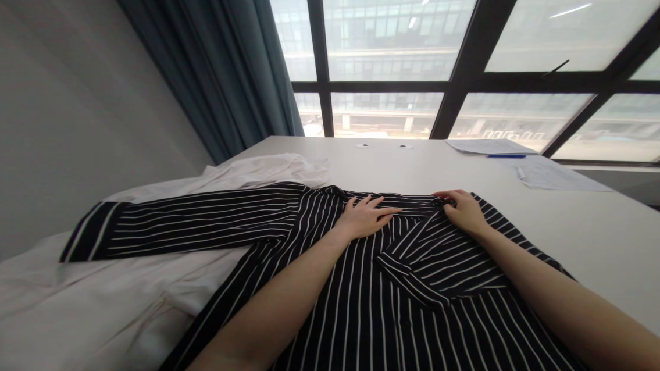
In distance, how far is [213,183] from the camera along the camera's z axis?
405mm

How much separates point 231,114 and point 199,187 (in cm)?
104.0

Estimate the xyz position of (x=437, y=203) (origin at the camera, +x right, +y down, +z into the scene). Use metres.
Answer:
(0.254, 0.056, 0.395)

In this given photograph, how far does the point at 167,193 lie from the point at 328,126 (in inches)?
46.54

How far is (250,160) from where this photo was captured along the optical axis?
50.3cm

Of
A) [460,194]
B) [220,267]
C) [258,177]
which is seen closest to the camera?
[220,267]

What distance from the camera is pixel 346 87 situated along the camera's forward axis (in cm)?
118.9

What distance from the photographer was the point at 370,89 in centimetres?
123.2

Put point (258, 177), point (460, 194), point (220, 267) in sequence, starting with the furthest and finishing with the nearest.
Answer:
1. point (258, 177)
2. point (460, 194)
3. point (220, 267)

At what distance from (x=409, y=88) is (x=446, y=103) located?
0.26 metres

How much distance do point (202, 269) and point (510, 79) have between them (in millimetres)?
1694

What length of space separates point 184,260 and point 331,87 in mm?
1342

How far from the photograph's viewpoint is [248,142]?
1313 millimetres

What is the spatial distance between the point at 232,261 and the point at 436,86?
148.0cm

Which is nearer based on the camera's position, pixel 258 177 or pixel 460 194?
pixel 460 194

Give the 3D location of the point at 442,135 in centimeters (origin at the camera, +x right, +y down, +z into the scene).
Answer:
(79.0, -46.5, 121.3)

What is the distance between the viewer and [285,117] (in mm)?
1183

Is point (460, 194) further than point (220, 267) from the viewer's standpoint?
Yes

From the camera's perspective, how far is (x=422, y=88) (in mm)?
1122

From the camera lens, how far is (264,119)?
124.9 cm

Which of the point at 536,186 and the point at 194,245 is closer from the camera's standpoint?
the point at 194,245

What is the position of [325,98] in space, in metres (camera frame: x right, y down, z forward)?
(-0.014, -0.742, 1.230)

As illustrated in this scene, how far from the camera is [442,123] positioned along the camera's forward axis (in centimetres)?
116.2
